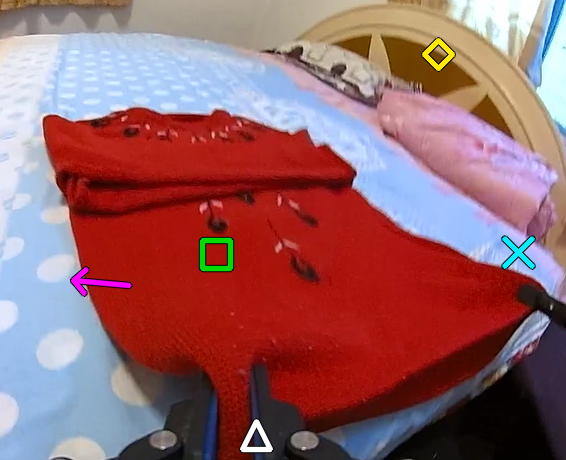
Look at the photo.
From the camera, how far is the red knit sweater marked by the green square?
25.3 cm
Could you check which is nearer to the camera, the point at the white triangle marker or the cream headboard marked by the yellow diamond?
the point at the white triangle marker
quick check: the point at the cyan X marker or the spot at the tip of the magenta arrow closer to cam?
the spot at the tip of the magenta arrow
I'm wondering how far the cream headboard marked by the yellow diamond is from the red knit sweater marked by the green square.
137.0 cm
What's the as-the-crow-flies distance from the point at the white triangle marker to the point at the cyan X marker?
62.9 cm
